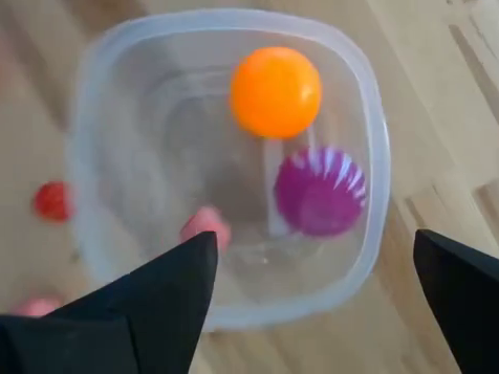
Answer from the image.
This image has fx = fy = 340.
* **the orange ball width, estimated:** 4.9 cm
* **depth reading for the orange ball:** 18.0 cm
